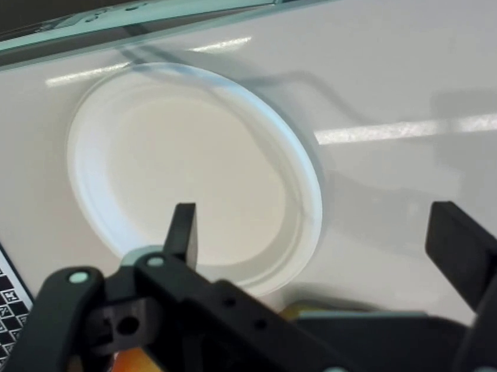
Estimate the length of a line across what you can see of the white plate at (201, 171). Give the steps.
True span ≈ 21.3 cm
Edges: (67, 136), (321, 208)
Span in the image = sqrt((321 - 67)^2 + (208 - 136)^2) = 264 px
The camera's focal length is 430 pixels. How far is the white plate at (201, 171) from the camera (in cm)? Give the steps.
Depth = focal length * true span / span in the image = 430 * 21.3 / 264 = 34.7 cm
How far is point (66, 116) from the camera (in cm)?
37.1
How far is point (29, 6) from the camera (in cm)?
133.8
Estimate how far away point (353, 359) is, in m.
0.082
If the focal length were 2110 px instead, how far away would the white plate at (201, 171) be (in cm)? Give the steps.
Depth = focal length * true span / span in the image = 2110 * 21.3 / 264 = 170.2 cm
